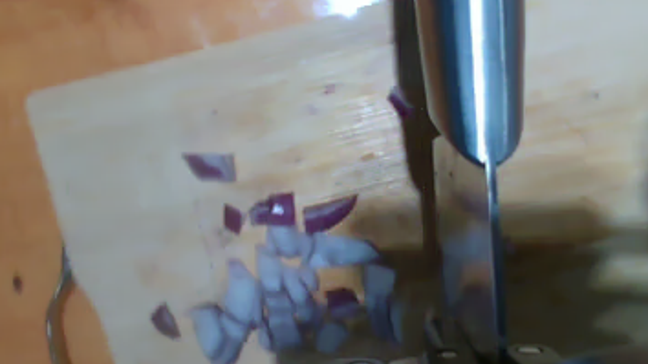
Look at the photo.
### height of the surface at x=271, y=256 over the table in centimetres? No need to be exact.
2

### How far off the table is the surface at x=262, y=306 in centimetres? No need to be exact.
2

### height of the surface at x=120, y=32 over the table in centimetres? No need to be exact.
0

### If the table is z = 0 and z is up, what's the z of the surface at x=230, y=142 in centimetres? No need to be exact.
2

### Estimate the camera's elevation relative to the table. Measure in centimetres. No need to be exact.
34

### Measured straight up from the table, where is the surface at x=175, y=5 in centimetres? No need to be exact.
0

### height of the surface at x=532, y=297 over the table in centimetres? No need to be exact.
2

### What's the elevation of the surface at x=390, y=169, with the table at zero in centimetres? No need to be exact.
2

